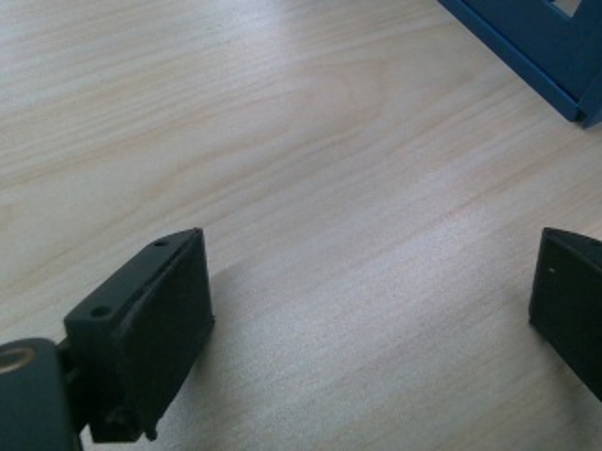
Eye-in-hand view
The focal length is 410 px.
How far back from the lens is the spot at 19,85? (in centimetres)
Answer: 15.3 centimetres or so.
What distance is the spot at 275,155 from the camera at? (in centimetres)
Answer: Depth: 13.1 centimetres.
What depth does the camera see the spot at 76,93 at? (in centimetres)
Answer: Roughly 15.0 centimetres.
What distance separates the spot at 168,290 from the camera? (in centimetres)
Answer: Estimated at 7.5 centimetres.
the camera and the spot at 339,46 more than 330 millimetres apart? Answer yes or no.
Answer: no
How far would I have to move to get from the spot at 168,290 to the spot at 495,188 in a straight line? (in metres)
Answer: Roughly 0.097 metres in a straight line.
